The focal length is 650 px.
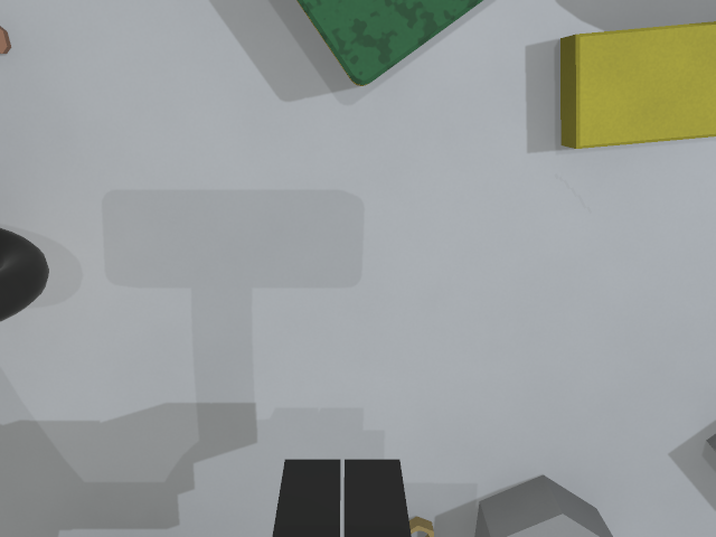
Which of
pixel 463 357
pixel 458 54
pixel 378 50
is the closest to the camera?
pixel 378 50

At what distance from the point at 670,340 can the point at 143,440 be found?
0.543 feet

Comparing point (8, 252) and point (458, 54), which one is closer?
point (8, 252)

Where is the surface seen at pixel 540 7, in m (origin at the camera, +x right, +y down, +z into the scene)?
(0.049, -0.069, 0.173)

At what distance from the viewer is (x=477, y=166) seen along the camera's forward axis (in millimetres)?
183

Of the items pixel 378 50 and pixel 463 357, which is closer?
pixel 378 50

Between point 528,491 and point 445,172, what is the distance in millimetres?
103

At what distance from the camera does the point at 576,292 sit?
0.634ft

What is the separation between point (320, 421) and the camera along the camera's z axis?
204 millimetres

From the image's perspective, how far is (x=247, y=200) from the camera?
18.5 cm

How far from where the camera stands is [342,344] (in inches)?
7.75

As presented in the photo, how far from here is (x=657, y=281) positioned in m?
0.192

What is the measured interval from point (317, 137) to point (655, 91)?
3.48 inches

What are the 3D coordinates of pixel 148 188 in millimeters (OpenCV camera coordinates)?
(-59, -23, 184)

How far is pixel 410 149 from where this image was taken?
0.182m

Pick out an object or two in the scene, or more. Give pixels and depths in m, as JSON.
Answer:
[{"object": "block", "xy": [638, 85], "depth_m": 0.164}, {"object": "nut", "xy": [422, 526], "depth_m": 0.208}]

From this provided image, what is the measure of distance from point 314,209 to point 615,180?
0.086 metres

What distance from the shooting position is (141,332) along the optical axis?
196mm
